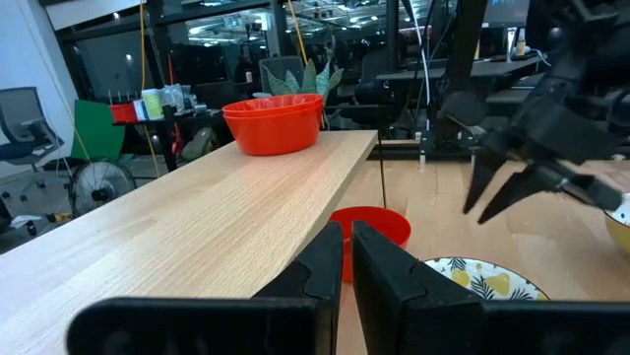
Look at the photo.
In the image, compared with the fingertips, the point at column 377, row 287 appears lower.
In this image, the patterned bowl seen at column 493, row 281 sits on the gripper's right.
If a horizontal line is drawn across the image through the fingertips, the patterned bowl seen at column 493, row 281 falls below it.
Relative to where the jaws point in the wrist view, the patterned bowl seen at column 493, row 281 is 0.13 m down.
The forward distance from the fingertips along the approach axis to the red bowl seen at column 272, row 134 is 0.25 m.
